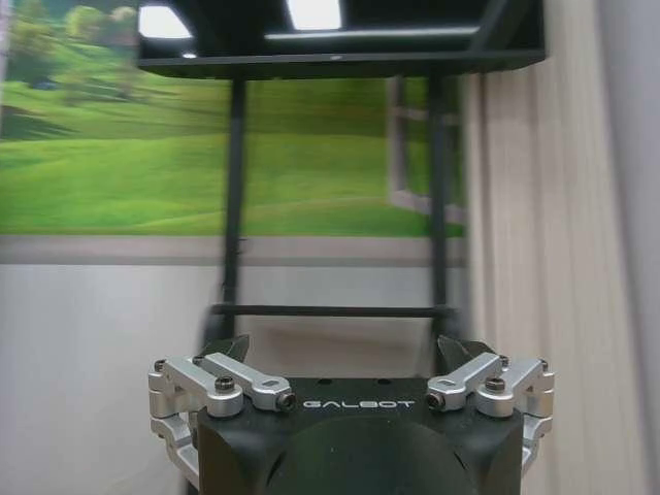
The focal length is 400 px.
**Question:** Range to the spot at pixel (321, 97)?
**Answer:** ~1.182 metres.

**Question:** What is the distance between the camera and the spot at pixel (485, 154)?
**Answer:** ~1.020 metres.

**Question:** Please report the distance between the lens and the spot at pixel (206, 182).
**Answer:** ~1.158 metres.

